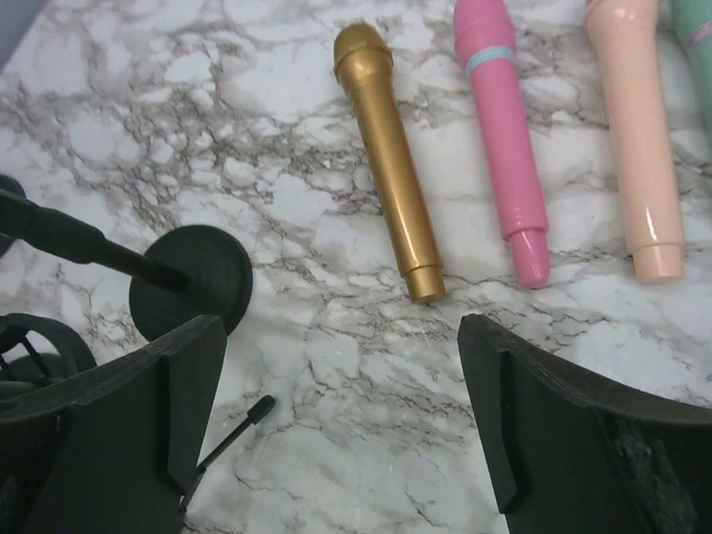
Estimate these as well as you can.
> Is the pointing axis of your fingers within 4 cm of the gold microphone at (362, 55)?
yep
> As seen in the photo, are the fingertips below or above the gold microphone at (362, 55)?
The fingertips appear below the gold microphone at (362, 55) in the photo.
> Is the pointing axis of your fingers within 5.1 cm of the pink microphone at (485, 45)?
nope
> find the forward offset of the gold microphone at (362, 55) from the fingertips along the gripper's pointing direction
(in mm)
It's 266 mm.
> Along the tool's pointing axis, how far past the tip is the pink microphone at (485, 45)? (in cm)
Still 25 cm.
